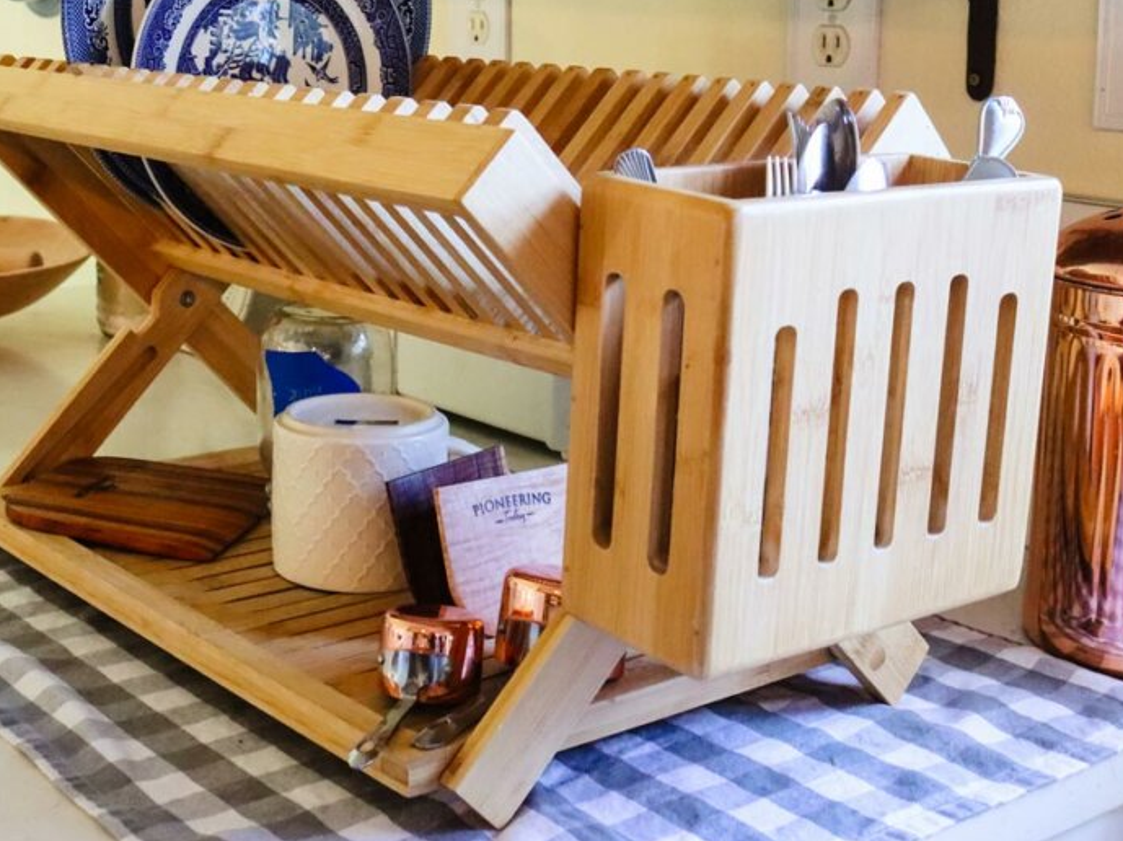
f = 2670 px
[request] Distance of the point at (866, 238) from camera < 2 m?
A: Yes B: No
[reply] A
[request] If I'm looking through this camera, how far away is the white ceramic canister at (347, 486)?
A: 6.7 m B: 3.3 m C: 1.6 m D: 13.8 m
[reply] C
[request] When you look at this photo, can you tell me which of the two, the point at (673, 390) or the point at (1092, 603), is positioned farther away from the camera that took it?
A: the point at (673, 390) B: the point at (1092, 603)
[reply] B
